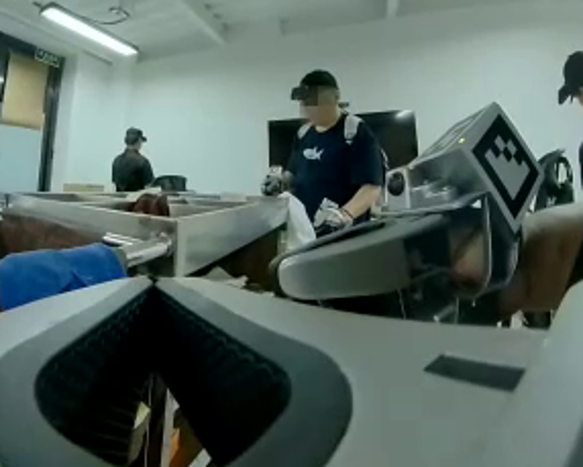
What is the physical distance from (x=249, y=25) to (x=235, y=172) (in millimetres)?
1777

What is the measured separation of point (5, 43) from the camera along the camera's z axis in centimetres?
189.3

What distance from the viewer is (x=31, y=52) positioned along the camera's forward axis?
2240 mm

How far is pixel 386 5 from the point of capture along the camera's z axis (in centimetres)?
271.0

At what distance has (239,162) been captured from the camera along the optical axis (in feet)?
10.930

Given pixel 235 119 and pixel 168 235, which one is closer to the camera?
pixel 168 235

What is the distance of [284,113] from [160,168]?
5.345 feet

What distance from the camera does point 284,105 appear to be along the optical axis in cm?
319.1

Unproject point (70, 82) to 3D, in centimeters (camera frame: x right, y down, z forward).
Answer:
(-261.7, -174.4, 274.6)

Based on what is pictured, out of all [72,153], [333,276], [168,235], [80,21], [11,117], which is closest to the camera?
[333,276]

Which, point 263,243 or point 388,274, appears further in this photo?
point 263,243

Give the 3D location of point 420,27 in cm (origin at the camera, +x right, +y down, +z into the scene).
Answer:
(153.0, -196.4, 291.3)

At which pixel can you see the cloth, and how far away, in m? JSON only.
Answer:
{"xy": [43, 276], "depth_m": 0.178}

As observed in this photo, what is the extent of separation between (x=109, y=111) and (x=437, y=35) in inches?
159.44

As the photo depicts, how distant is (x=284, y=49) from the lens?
10.181 feet

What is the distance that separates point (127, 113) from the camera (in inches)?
134.92

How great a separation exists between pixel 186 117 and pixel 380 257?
11.939ft

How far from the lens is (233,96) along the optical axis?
3235 mm
